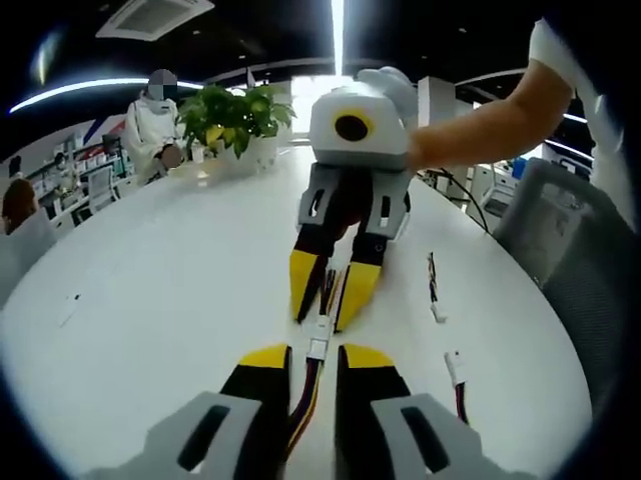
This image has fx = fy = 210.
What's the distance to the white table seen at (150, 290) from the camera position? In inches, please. Its depth is about 6.5 in.
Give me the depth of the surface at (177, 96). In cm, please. I'd say 357.6 cm.
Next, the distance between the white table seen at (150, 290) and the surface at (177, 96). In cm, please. Straight line: 643.9 cm.
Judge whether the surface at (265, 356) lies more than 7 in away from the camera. No
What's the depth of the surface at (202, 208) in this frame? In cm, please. I'd say 36.5 cm.
